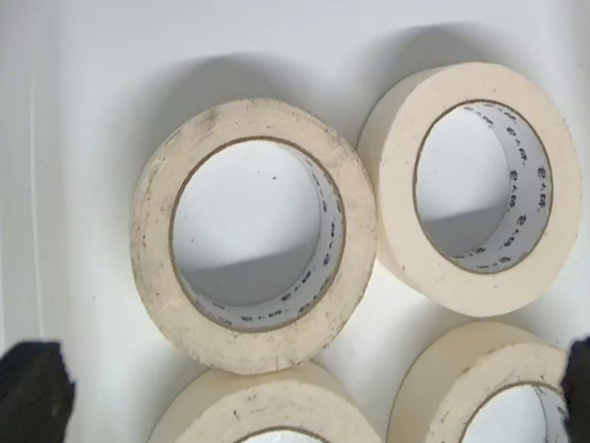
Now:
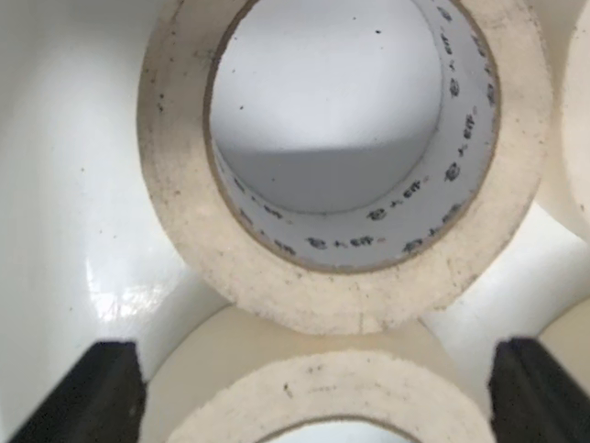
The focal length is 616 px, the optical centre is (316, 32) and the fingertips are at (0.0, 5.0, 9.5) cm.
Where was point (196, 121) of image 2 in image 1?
[165, 249]
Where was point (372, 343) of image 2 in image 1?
[285, 375]
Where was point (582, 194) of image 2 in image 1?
[402, 259]
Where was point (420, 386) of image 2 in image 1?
[319, 400]
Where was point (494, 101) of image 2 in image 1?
[341, 210]
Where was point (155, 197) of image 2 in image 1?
[144, 299]
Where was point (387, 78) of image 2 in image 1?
[285, 207]
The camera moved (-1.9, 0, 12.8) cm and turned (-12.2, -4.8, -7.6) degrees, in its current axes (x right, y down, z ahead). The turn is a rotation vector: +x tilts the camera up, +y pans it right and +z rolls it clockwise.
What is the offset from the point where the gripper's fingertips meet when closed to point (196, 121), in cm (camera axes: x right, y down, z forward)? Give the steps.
In image 1: (165, 249)
Lens distortion: small, but non-square pixels can throw off triangulation
Depth ≈ 15.2 cm
Right of the camera = (x − centre x) × depth ÷ focal length = (196 − 316) × 15.2 ÷ 616 = -3.0 cm
Down from the camera = (y − centre y) × depth ÷ focal length = (121 − 32) × 15.2 ÷ 616 = 2.2 cm
From the fingertips = (right, down, depth) − fingertips = (-3.0, 2.2, 15.2) − (0.0, 5.0, 9.5) = (-3.0, -2.8, 5.7) cm
Is that point where the fingertips would close? no
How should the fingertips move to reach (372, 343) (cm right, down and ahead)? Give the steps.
In image 1: (285, 375)
Lens distortion: small, but non-square pixels can throw off triangulation
Depth ≈ 17.1 cm
Right of the camera ≈ 1.6 cm
Down from the camera ≈ 8.1 cm
From the fingertips = (right, down, depth) − fingertips = (1.6, 8.1, 17.1) − (0.0, 5.0, 9.5) = (1.6, 3.1, 7.6) cm
Is that point where the fingertips would close? no
